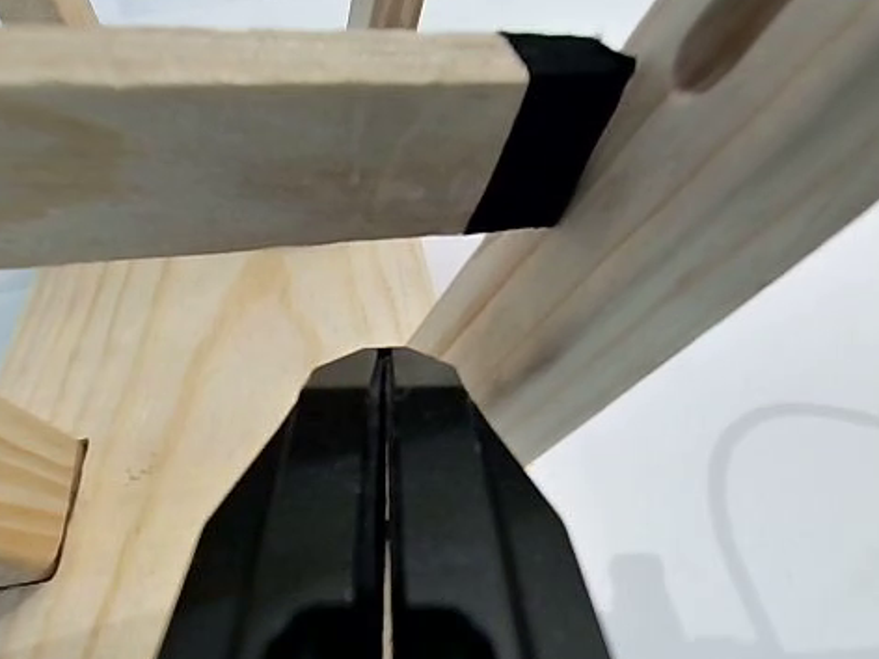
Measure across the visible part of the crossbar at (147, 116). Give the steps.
Physical size ≈ 2.6 cm
Edges: (146, 29), (151, 256)
Size in the image = √((151 - 146)² + (256 - 29)²) = 227 px
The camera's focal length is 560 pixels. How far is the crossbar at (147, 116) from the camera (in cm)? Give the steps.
Depth = focal length × physical size / size in the image = 560 × 2.6 / 227 = 6.4 cm
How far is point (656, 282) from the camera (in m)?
0.08
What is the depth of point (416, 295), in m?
0.21
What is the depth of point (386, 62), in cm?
6.1
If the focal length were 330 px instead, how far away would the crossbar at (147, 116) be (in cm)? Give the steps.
Depth = focal length × physical size / size in the image = 330 × 2.6 / 227 = 3.8 cm
